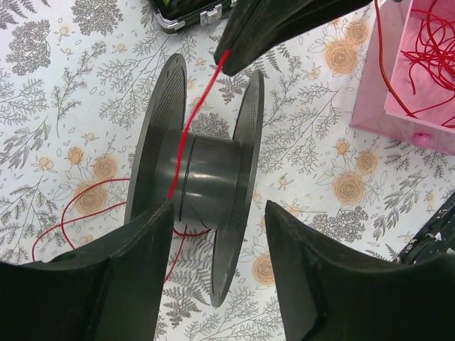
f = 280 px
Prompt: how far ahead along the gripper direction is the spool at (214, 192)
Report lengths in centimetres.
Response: 4 centimetres

